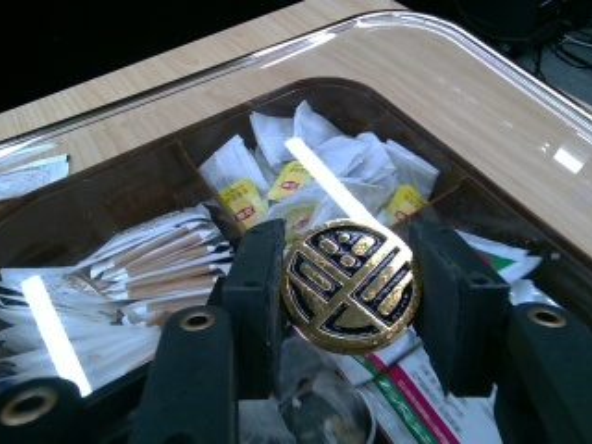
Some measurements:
The point at (x=234, y=322) appears at a camera distance of 2.9 in.
In this photo, of the point at (x=184, y=217) and the point at (x=246, y=300), the more distant one is the point at (x=184, y=217).
The point at (x=137, y=250) lies at roughly 8.9 in from the camera.
Looking at the point at (x=271, y=345) and the point at (x=139, y=328), the one further back is the point at (x=139, y=328).
The photo places the point at (x=531, y=135) at a depth of 12.8 in.
